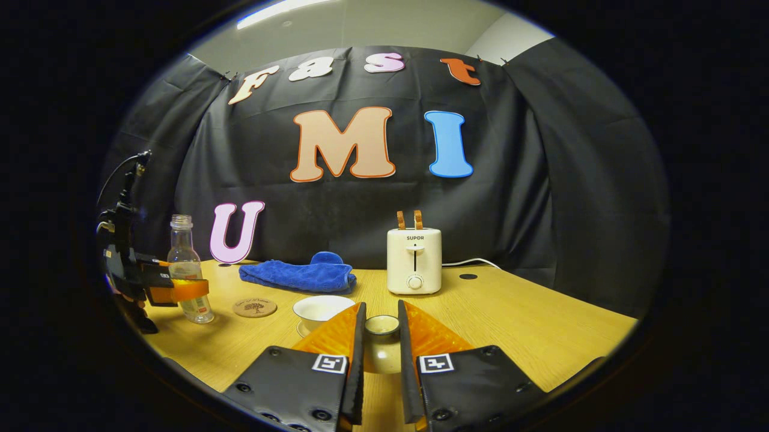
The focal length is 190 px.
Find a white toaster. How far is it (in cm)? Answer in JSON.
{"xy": [415, 264], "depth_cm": 41.4}
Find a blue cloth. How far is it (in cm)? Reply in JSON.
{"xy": [324, 276], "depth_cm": 44.6}
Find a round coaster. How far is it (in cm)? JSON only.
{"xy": [252, 308], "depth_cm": 27.9}
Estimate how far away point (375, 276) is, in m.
0.608
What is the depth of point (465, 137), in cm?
62.4
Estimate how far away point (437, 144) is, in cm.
62.7
